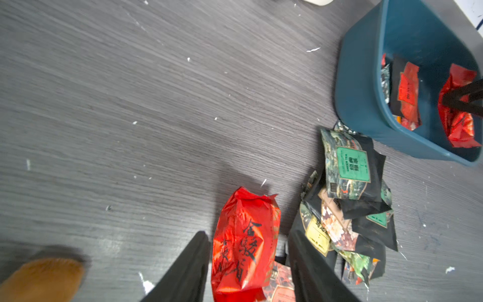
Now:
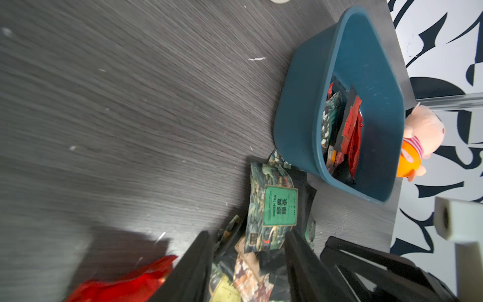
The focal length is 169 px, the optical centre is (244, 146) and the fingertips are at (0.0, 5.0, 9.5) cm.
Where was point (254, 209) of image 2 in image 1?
[330, 164]
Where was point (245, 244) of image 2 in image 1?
[327, 191]
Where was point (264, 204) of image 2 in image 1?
[337, 161]
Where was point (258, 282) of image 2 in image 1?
[342, 227]
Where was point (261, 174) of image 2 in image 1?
[330, 137]
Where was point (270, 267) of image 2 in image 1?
[352, 215]
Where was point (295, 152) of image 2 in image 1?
[359, 113]
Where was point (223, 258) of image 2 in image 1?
[310, 202]
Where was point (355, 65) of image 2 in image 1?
[404, 35]
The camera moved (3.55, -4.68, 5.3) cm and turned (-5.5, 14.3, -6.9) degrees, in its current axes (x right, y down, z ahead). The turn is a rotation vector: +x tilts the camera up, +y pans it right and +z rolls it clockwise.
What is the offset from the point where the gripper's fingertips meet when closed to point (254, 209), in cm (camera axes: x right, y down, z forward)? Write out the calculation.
Match in image 1: (330, 164)
Lens distortion: small
Without the rotation = (330, 164) rotated by (5.5, -14.3, 6.9) degrees = (280, 154)
Shift in y = 154 - 209 = -55 px
Pixels from centre = 154 - 146 = 8 px
Depth = (focal length · move down - pixels from centre · move ahead) / shift = (169 · (-4.68) - 8 · 5.3) / (-55) = (-790.92 - 42.4) / (-55) = -833.32 / (-55) = 15.2 cm
Right of the camera ≈ 0.9 cm
Down from the camera ≈ 5.3 cm
Offset = (right, down, depth) - fingertips = (0.9, 5.3, 15.2) - (0.0, 5.0, 9.5) = (0.9, 0.3, 5.7) cm
Between the fingers? no
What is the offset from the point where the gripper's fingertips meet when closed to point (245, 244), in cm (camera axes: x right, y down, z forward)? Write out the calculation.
Match in image 1: (327, 191)
Lens distortion: small
Without the rotation = (327, 191) rotated by (5.5, -14.3, 6.9) degrees = (274, 177)
Shift in y = 177 - 244 = -67 px
Pixels from centre = 177 - 146 = 31 px
Depth = (focal length · move down - pixels from centre · move ahead) / shift = (169 · (-4.68) - 31 · 5.3) / (-67) = (-790.92 - 164.3) / (-67) = -955.22 / (-67) = 14.3 cm
Right of the camera ≈ 0.1 cm
Down from the camera ≈ 7.8 cm
Offset = (right, down, depth) - fingertips = (0.1, 7.8, 14.3) - (0.0, 5.0, 9.5) = (0.1, 2.8, 4.8) cm
Between the fingers? no
